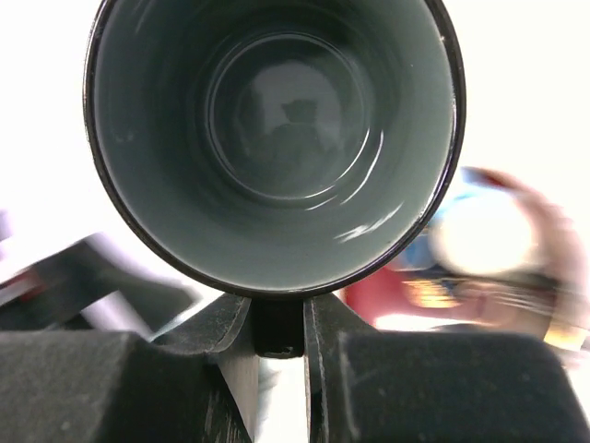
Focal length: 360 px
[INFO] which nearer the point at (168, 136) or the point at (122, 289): the point at (168, 136)
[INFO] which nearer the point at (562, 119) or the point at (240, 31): the point at (240, 31)
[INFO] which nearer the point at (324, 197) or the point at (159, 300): the point at (324, 197)
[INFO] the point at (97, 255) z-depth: 30.1 centimetres
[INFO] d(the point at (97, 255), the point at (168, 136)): 22.7 centimetres
